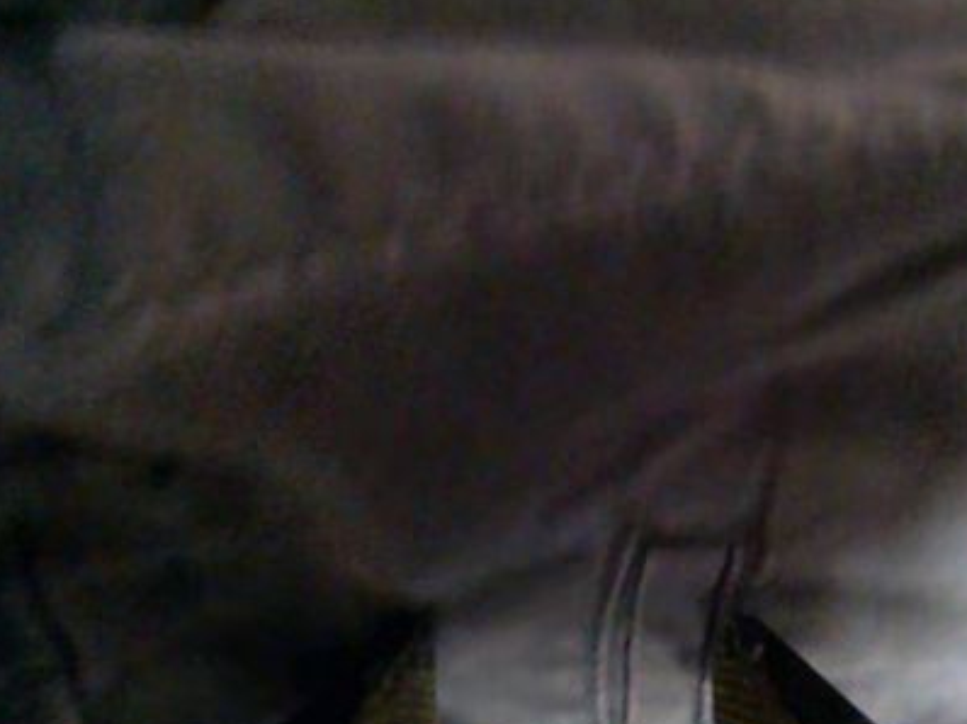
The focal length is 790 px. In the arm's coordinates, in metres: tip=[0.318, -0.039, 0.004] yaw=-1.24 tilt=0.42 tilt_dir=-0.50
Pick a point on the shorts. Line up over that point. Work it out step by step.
Shorts: pixel (618, 428)
Where the gripper would land: (559, 648)
Gap right in the picture ≈ 0.009 m
Gap up in the picture ≈ 0.026 m
Picture right, in the arm's axes = (cos(yaw), sin(yaw)) = (cos(-1.24), sin(-1.24)) = (0.325, -0.946)
Picture up, in the arm's axes = (-sin(yaw), cos(yaw)) = (0.946, 0.325)
Move = gap right × picture right + gap up × picture up = 0.009 × (0.325, -0.946) + 0.026 × (0.946, 0.325) = (0.028, 0.000) m
Target = tip + move = (0.318, -0.039) + (0.028, 0.000) = (0.346, -0.039) m
Distance to move = √(0.028² + 0.000²) = 0.028 m
Lined up before the move (within 0.02 m)? 0.028 ≥ 0.02, so no
